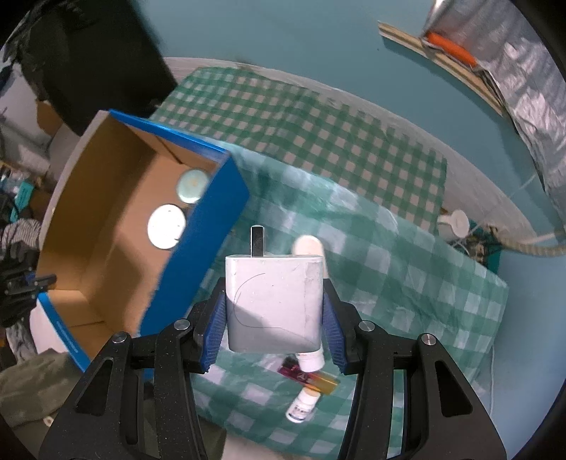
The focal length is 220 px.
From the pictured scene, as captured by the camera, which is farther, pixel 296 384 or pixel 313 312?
pixel 296 384

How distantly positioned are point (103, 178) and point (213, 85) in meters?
0.723

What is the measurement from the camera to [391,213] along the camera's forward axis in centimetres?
26.3

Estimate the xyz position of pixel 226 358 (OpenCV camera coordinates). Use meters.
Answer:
(-0.062, 0.170, 0.243)

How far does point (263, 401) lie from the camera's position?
22.6cm

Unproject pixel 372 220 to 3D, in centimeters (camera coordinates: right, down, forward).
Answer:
(12.8, -1.0, 26.4)

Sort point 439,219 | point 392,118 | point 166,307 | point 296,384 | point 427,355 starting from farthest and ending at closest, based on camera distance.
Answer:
point 439,219 > point 392,118 > point 296,384 > point 166,307 > point 427,355

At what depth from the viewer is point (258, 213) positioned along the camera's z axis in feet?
0.912

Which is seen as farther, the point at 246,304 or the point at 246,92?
the point at 246,92

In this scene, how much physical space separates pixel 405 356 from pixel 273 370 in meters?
0.228

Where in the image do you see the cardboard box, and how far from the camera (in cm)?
(198, 254), 21.4 cm

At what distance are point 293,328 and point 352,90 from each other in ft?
2.566

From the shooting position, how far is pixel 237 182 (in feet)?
0.732

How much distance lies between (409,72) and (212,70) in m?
0.793

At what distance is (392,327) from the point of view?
0.768 feet

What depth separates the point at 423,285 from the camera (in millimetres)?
240

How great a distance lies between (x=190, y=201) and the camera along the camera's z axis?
21.8 cm

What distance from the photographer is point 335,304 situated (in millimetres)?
88
